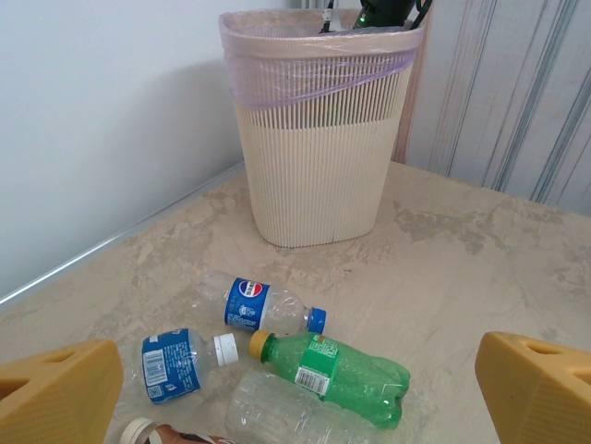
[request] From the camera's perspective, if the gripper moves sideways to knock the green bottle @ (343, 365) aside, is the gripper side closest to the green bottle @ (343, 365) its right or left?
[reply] right
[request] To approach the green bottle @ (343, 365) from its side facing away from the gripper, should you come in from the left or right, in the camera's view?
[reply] right
